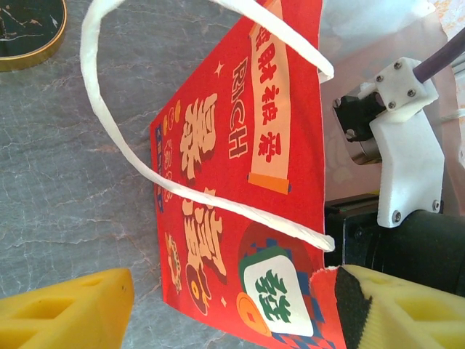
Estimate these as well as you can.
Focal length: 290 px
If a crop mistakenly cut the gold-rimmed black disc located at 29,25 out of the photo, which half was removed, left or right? left
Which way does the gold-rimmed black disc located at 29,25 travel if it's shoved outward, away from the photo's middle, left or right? left
